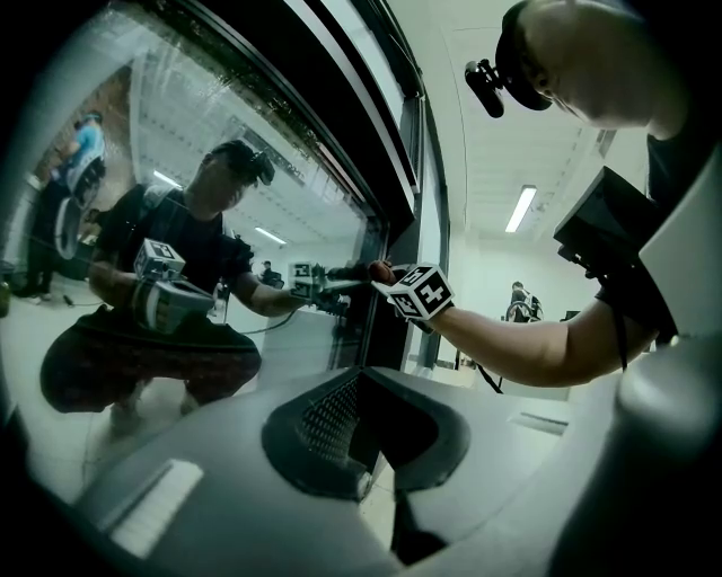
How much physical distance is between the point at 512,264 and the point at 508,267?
11.8 centimetres

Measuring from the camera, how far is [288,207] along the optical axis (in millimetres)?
263

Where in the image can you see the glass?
(225, 191)

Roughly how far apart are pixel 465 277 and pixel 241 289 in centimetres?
332.9

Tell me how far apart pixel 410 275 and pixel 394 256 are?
0.227 meters

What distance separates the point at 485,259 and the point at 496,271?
1.004 feet

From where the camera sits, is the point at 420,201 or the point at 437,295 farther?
the point at 420,201

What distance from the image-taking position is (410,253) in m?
0.491

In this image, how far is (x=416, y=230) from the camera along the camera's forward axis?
1.611 feet

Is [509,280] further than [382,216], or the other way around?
[509,280]

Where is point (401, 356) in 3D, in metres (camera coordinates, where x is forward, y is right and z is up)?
(0.448, 0.112, -0.199)

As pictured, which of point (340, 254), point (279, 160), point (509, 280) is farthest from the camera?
point (509, 280)

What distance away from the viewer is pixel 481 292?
275.7cm

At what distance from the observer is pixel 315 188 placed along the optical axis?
30.3 cm

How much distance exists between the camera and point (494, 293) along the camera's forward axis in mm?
2692

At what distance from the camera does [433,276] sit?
0.823 ft

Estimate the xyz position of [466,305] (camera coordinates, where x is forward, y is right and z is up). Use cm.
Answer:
(268.9, 183.7, -36.0)

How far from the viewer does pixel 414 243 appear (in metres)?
0.489
